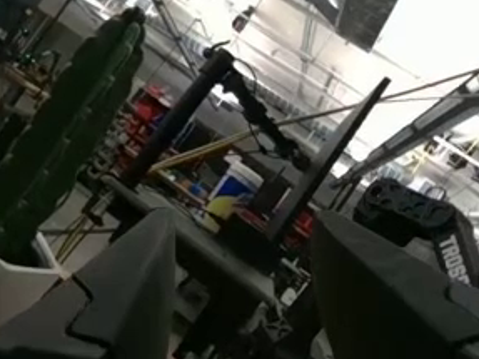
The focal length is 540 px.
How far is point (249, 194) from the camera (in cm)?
157.9
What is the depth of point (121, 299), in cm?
6.8
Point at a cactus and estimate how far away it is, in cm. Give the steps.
Pixel: (34, 176)
Opposite edges: (37, 112), (92, 149)
Apparent size = √((92 - 37)² + (149 - 112)²) = 66 px
True size ≈ 5.9 cm
Distance = focal length × true size / apparent size = 540 × 5.9 / 66 = 48.3 cm
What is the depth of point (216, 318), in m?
0.989
